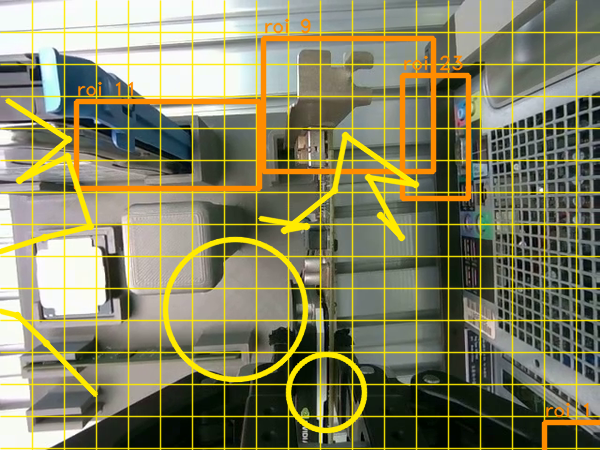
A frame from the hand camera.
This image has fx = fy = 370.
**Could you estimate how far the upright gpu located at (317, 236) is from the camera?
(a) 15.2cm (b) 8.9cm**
(a)

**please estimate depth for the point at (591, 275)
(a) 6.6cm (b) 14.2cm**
(b)

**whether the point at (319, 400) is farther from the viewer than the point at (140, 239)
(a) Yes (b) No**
(a)

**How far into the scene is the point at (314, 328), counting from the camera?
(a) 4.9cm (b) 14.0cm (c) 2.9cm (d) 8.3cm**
(b)

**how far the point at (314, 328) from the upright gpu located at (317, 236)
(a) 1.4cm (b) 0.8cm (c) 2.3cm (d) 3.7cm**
(d)

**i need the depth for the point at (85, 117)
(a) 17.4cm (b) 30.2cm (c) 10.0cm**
(c)

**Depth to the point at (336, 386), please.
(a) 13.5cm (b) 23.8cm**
(a)

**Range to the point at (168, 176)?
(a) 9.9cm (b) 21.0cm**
(b)

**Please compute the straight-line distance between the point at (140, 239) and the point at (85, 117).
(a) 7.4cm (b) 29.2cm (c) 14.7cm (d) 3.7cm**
(d)

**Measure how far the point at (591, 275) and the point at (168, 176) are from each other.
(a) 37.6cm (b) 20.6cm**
(b)

